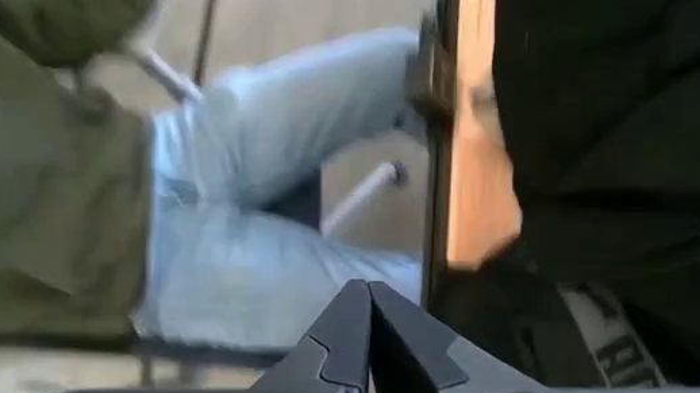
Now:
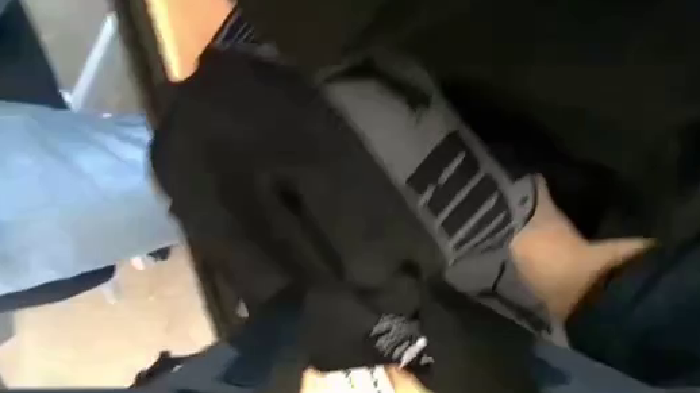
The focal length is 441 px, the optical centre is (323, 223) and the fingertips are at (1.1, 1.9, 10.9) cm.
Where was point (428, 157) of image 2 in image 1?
[610, 343]
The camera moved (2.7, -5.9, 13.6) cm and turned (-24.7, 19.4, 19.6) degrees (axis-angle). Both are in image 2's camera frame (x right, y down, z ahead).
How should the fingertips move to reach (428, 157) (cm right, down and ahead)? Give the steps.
In image 1: (610, 343)
Lens distortion: small
Without the rotation = (610, 343) rotated by (24.7, -19.4, -19.6) degrees = (423, 81)
Parallax in y = 81 - 157 = -76 px
Pixels from centre = 81 - 223 = -142 px
Depth = (focal length * move down - pixels from centre * move ahead) / parallax = (441 * (-5.9) - (-142) * 13.6) / (-76) = (-2601.9 - (-1931.2)) / (-76) = -670.7 / (-76) = 8.8 cm
Right of the camera = (x - centre x) * depth / focal length = (428 - 323) * 8.8 / 441 = 2.1 cm
Down from the camera = (y - centre y) * depth / focal length = (157 - 223) * 8.8 / 441 = -1.3 cm
Offset = (right, down, depth) - fingertips = (2.1, -1.3, 8.8) - (1.1, 1.9, 10.9) = (1.0, -3.2, -2.1) cm
Between the fingers? no
